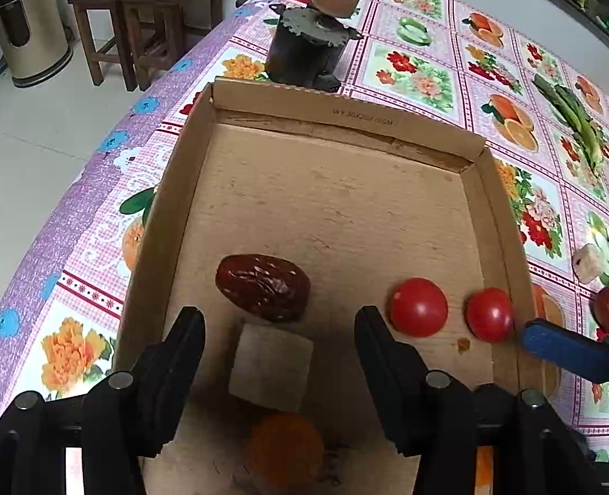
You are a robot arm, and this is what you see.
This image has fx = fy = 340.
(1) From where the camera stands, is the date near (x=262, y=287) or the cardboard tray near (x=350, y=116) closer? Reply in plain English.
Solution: I'd say the date.
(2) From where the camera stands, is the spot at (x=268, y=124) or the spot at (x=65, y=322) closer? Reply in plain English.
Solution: I'd say the spot at (x=65, y=322).
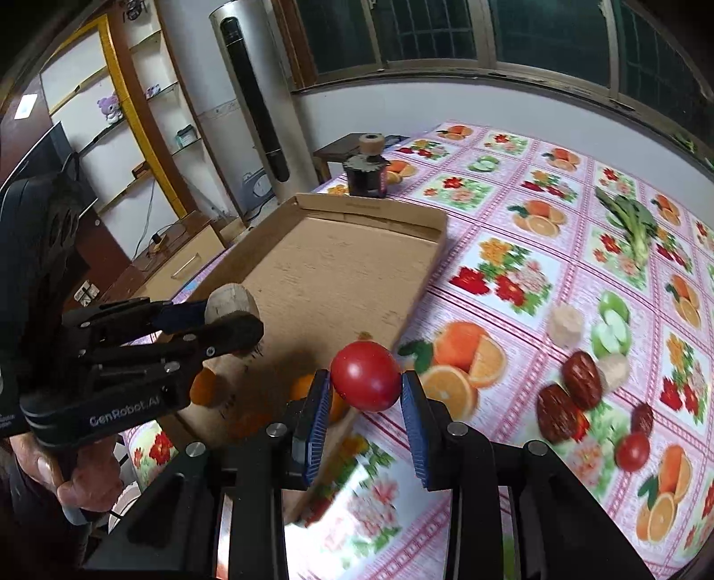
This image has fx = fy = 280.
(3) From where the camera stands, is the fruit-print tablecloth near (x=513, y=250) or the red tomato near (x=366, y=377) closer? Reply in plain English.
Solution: I'd say the red tomato.
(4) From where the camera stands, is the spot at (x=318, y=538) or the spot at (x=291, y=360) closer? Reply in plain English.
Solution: I'd say the spot at (x=318, y=538).
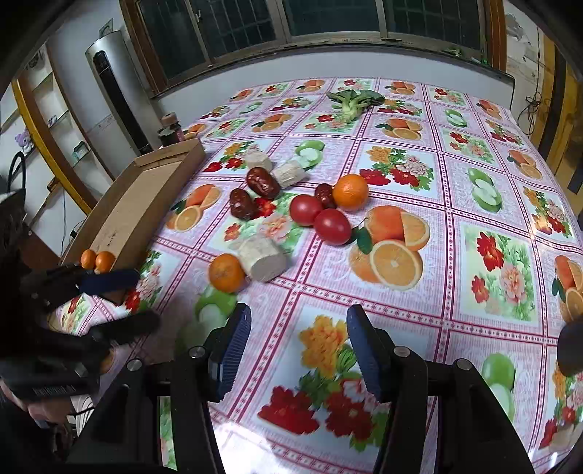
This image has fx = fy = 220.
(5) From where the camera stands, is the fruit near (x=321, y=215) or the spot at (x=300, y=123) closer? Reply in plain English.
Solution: I'd say the fruit near (x=321, y=215).
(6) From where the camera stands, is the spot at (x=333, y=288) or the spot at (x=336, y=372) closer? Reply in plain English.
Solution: I'd say the spot at (x=336, y=372).
